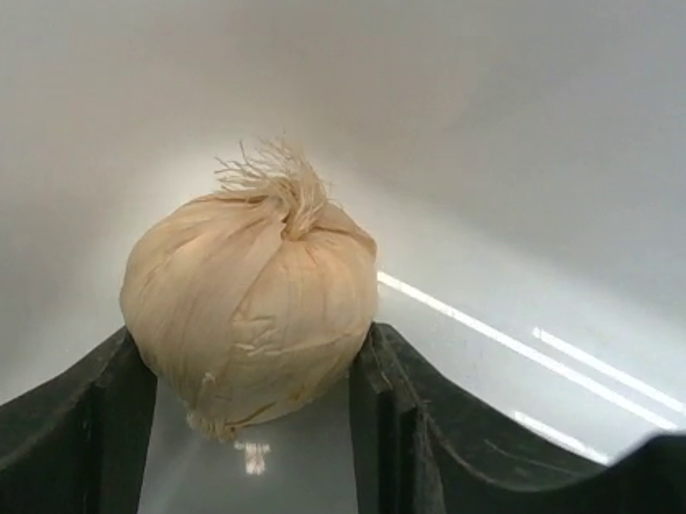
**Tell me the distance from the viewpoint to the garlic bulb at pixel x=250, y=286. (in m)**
0.120 m

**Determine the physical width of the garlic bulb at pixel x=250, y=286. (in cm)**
4.6 cm

